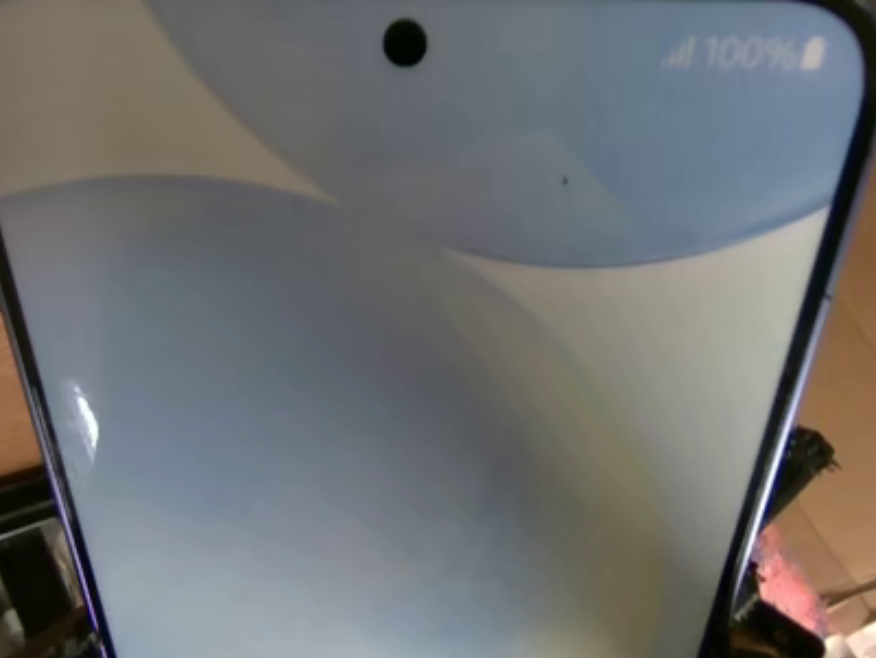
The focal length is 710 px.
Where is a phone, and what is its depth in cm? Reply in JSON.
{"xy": [418, 241], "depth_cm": 6.1}
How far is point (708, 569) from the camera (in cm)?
7.8
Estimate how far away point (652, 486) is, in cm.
7.3
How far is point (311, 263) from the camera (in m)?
0.062
